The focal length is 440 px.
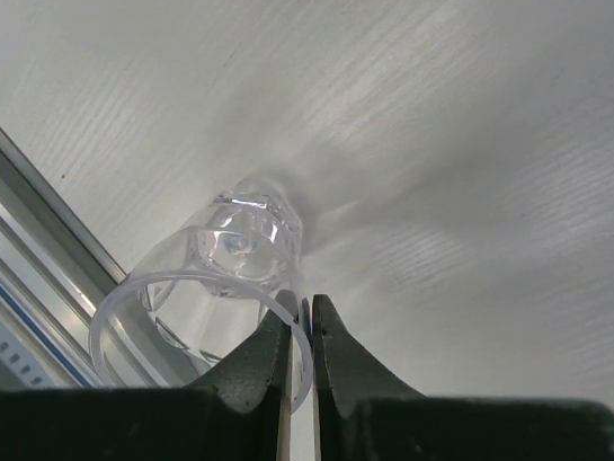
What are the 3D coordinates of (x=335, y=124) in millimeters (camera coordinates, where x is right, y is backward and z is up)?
(10, -161, 38)

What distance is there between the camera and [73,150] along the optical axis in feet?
0.70

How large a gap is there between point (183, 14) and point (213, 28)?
0.01m

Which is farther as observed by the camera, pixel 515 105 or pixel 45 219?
pixel 45 219

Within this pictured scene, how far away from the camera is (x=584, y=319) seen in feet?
0.51

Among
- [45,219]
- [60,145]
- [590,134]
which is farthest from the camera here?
[45,219]

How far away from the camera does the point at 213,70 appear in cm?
17.0

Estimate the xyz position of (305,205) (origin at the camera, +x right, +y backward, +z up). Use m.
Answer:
(0.000, -0.179, 0.010)

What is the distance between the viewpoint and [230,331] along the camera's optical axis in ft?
0.53

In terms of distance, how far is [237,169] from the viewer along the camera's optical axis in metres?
0.18

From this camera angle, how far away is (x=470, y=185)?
0.15 m

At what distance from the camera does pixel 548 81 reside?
0.429 feet

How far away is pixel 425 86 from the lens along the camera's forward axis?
0.14 metres

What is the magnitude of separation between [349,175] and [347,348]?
0.279 feet

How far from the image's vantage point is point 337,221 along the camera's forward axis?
17.7cm

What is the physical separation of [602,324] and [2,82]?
0.28 meters

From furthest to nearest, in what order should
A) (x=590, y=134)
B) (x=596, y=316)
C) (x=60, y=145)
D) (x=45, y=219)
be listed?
(x=45, y=219)
(x=60, y=145)
(x=596, y=316)
(x=590, y=134)

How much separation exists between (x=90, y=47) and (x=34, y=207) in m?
0.11

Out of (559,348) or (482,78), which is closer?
(482,78)

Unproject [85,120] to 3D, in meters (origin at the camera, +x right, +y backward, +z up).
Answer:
(-0.102, -0.204, 0.050)

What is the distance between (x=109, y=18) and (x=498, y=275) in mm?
180

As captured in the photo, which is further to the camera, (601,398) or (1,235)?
(1,235)

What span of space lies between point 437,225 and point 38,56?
18.7 cm
